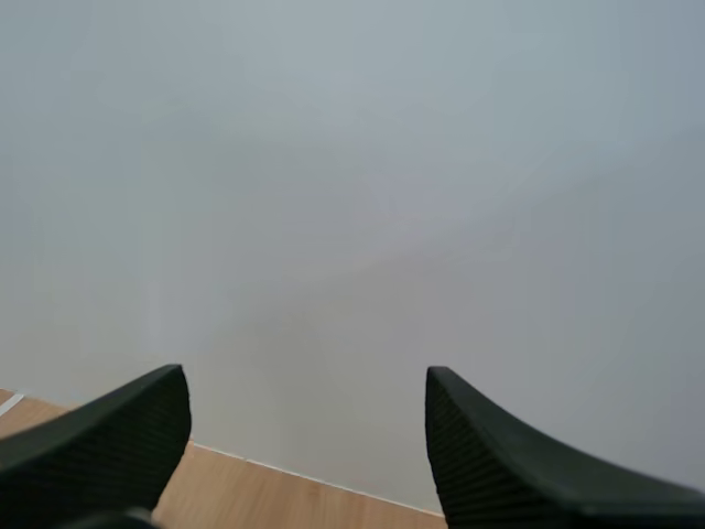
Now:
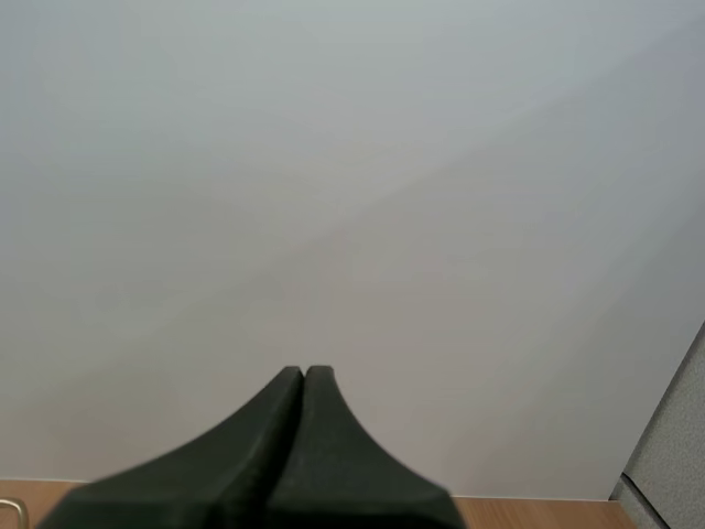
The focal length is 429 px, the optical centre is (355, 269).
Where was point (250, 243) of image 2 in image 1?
[463, 180]
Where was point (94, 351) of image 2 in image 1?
[229, 310]
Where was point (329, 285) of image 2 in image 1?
[579, 262]
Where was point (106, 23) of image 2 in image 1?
out of view
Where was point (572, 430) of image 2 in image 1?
out of view
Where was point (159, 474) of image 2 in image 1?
on the gripper
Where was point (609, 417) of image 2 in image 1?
out of view
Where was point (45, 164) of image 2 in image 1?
[187, 44]
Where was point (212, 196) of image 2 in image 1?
[416, 99]
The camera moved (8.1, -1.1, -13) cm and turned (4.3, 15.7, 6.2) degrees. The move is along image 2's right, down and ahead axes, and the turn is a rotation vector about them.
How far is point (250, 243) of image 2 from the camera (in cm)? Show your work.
Match in image 1: (463, 180)
Lens distortion: small
With the camera's turn undone = (463, 180) rotated by (-4.3, -15.7, -6.2) degrees = (335, 211)
Parallax in x = 335 − 250 = 85 px
Pixels from centre = 335 − 355 = -20 px
Depth = (focal length × move right − pixels from centre × move ahead) / parallax = (429 × 8.1 − (-20) × (-13)) / 85 = (3474.9 − 260) / 85 = 3214.9 / 85 = 37.8 cm
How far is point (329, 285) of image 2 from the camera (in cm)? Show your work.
Match in image 1: (579, 262)
Lens distortion: small
With the camera's turn undone = (579, 262) rotated by (-4.3, -15.7, -6.2) degrees = (445, 278)
Parallax in x = 445 − 329 = 116 px
Pixels from centre = 445 − 355 = 90 px
Depth = (focal length × move right − pixels from centre × move ahead) / parallax = (429 × 8.1 − 90 × (-13)) / 116 = (3474.9 − (-1170)) / 116 = 4644.9 / 116 = 40.0 cm
